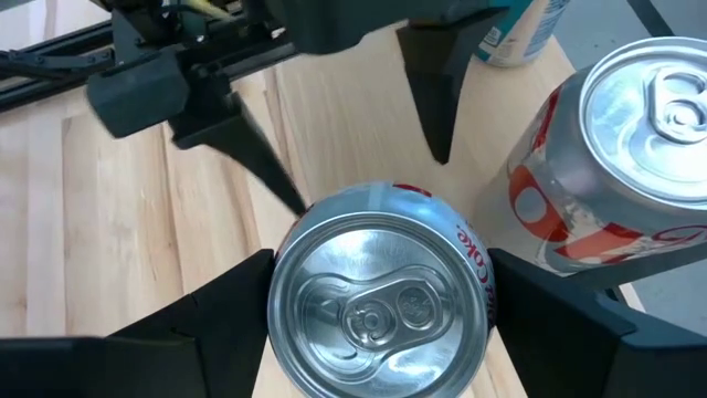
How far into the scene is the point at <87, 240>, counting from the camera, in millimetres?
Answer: 414 millimetres
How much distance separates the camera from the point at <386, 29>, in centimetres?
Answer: 27.0 centimetres
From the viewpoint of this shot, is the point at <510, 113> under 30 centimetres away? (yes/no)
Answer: Yes
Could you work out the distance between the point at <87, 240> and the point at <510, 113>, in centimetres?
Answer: 46.1 centimetres
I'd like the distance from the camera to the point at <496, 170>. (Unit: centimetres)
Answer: 22.6 centimetres
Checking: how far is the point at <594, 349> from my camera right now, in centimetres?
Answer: 6.3 centimetres
